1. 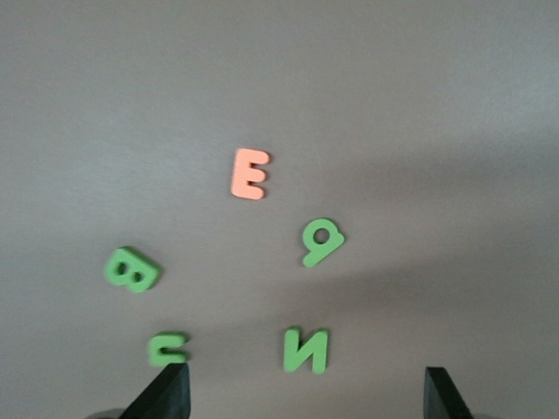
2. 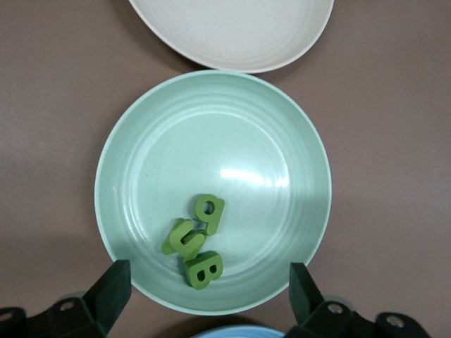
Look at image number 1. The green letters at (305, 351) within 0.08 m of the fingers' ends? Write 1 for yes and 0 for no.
0
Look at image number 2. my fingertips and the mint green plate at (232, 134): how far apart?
0.13 m
